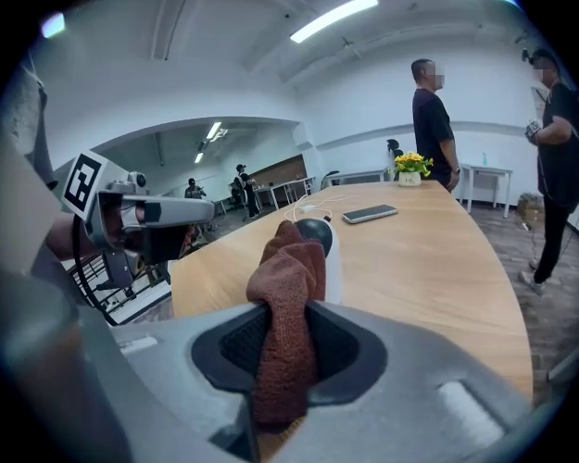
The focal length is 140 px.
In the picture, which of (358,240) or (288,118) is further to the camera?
(288,118)

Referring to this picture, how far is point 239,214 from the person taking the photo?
5333 millimetres

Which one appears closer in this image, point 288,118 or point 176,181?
point 288,118

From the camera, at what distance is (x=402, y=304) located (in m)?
0.130

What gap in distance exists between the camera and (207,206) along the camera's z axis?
0.462 feet

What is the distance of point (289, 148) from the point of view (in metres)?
3.572

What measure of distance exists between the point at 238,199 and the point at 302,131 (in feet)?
13.935

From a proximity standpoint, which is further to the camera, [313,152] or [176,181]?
[176,181]

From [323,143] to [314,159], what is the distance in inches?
18.03

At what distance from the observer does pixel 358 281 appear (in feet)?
0.614

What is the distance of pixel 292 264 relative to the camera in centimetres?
10.4

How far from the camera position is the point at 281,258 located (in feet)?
0.353

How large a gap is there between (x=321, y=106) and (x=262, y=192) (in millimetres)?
3545

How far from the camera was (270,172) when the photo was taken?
4.411m

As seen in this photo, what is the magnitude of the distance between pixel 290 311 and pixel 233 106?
2.813 meters

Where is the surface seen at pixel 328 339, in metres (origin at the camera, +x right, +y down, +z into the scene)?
(0.023, 0.066, 0.071)

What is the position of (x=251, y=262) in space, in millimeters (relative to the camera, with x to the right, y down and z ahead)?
(-90, 74, 322)
